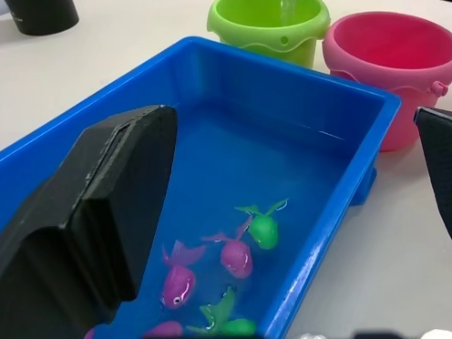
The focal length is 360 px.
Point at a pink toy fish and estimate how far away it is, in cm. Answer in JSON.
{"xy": [180, 281], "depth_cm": 21.5}
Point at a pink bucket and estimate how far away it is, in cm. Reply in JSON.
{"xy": [403, 54], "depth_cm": 35.4}
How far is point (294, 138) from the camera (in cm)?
32.3
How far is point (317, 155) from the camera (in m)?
0.313
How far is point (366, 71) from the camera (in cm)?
28.1
